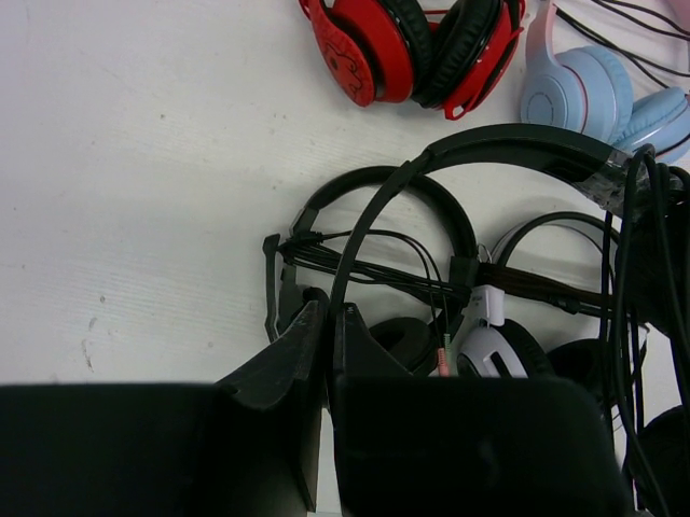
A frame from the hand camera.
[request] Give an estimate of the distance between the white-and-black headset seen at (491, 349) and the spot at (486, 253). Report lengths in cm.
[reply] approx 8 cm
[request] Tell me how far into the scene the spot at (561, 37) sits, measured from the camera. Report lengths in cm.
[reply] 37 cm or so.
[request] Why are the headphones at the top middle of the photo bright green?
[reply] They're red and black, not green.
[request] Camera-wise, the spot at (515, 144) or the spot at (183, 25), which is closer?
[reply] The spot at (515, 144) is in front.
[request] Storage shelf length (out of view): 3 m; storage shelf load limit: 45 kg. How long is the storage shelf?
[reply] The storage shelf is 3 m long.
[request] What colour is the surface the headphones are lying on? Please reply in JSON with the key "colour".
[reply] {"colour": "white"}
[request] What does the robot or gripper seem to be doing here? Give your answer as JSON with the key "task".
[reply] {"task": "picking up or handling headphones"}
